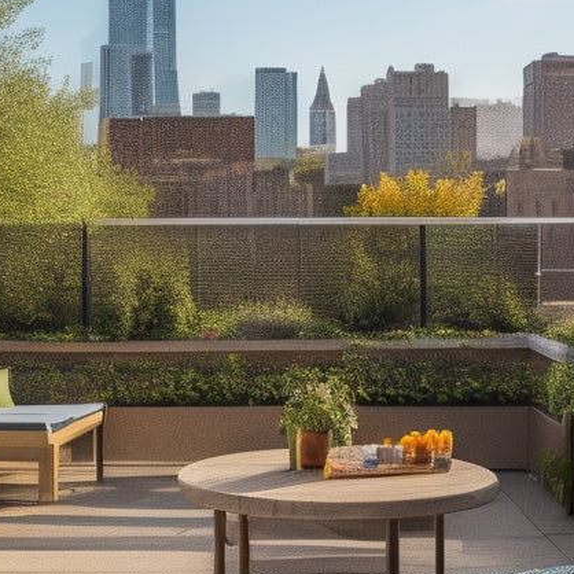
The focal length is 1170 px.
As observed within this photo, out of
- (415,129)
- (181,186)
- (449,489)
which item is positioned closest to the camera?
(449,489)

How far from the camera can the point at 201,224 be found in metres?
8.55

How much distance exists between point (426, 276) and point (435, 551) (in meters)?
3.82

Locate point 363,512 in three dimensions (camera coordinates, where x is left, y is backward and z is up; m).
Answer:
(-0.24, -3.75, -0.72)

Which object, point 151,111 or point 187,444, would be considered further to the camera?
point 151,111

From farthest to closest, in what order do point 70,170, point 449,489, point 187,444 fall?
1. point 70,170
2. point 187,444
3. point 449,489

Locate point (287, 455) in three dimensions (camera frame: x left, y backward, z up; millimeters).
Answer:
(-2, -4790, -685)

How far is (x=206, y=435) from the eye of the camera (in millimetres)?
7316

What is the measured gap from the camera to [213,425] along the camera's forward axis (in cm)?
731

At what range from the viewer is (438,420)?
23.6 feet

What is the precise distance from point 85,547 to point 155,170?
43253 millimetres

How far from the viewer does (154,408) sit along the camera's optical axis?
7361mm

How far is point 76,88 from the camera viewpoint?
13548mm

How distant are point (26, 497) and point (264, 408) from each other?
62.7 inches

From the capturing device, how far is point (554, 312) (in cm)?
825

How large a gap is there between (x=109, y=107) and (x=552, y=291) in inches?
1860

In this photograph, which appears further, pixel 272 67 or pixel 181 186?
pixel 272 67

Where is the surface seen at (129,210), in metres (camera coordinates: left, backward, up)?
(2.31, -17.13, 1.12)

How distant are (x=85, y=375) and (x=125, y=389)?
11.1 inches

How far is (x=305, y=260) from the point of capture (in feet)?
28.6

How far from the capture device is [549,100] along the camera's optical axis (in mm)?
57707

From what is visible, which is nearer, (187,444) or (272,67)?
(187,444)

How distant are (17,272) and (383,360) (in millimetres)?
2763
